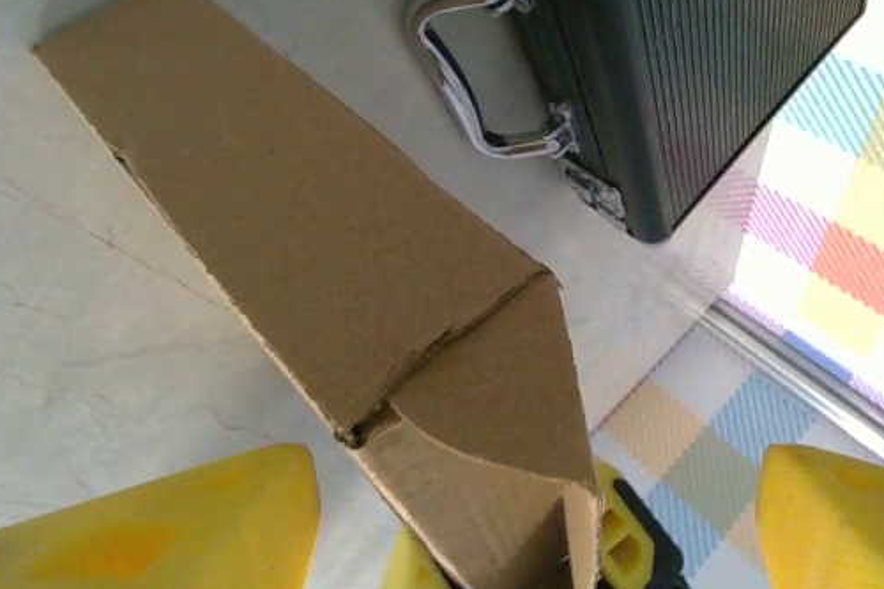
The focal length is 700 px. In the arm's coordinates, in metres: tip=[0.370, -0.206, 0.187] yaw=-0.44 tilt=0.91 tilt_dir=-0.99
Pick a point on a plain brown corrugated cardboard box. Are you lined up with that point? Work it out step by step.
Plain brown corrugated cardboard box: at (414, 326)
Spot straight below the gripper: (369, 328)
Gap right in the image ≈ 0.006 m
Gap up in the image ≈ -0.003 m
Image right, in the arm's axes = (cos(yaw), sin(yaw)) = (cos(-0.44), sin(-0.44)) = (0.905, -0.426)
Image up, in the arm's axes = (-sin(yaw), cos(yaw)) = (0.426, 0.905)
Move = gap right × image right + gap up × image up = 0.006 × (0.905, -0.426) + (-0.003) × (0.426, 0.905) = (0.004, -0.005) m
Target = tip + move = (0.370, -0.206) + (0.004, -0.005) = (0.374, -0.211) m
Distance to move = √(0.004² + (-0.005)²) = 0.006 m
Lined up (within 0.02 m)? 0.006 < 0.02, so yes
